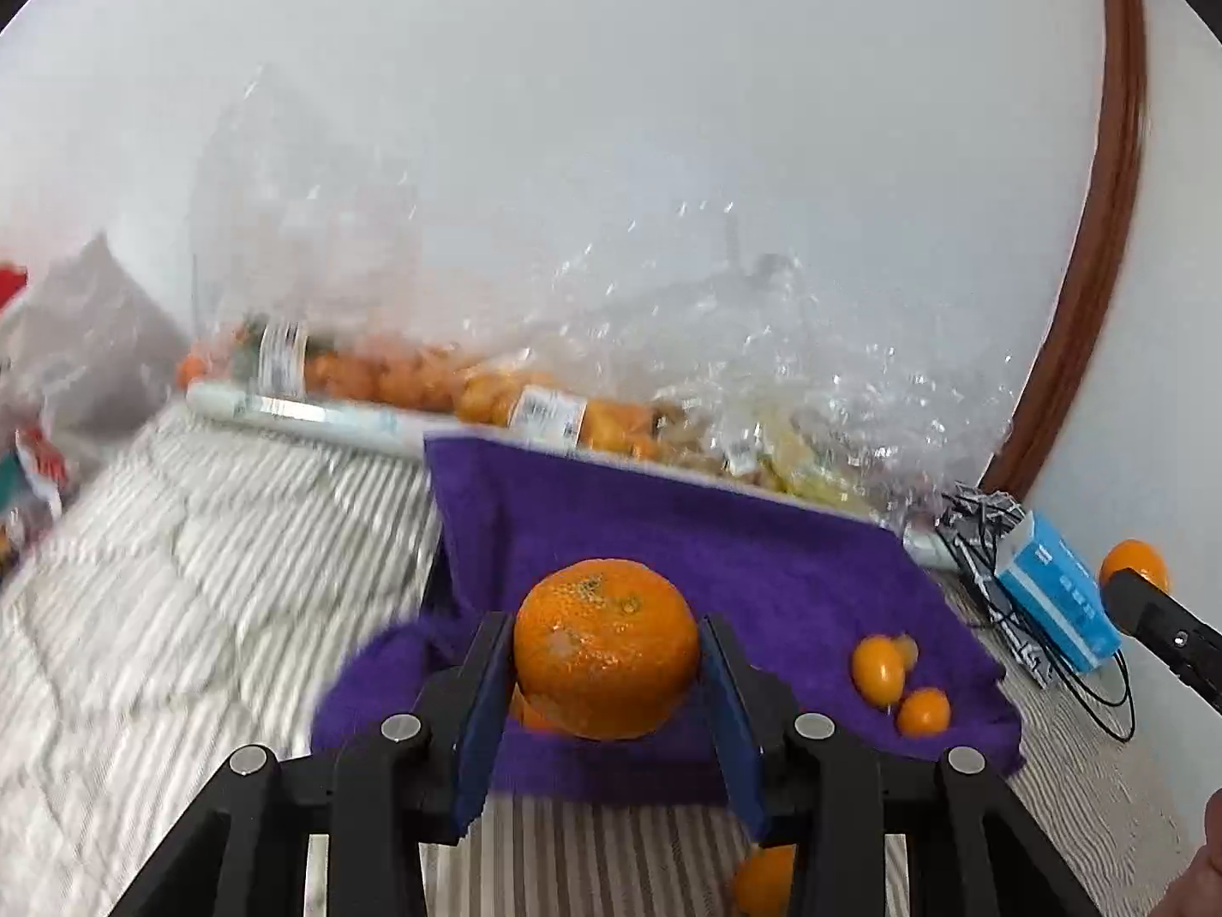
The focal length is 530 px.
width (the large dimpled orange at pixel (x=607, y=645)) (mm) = 40
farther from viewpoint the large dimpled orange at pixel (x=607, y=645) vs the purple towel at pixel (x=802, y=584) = purple towel
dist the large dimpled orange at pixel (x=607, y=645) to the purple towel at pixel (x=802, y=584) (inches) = 11.0
